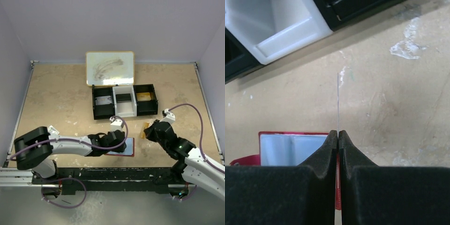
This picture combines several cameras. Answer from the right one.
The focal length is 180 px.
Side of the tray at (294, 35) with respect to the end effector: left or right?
left

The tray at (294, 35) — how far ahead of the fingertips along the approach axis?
138 mm

